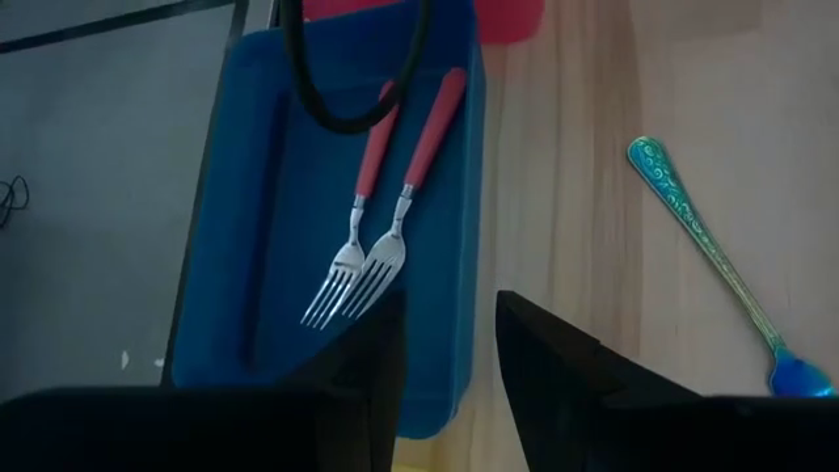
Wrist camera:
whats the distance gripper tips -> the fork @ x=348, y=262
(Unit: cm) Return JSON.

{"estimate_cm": 20.5}

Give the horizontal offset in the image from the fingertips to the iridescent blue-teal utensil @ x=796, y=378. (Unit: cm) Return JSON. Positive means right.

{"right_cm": 17.5}

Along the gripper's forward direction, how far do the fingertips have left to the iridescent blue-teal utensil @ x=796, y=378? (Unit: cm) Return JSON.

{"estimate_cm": 7.7}

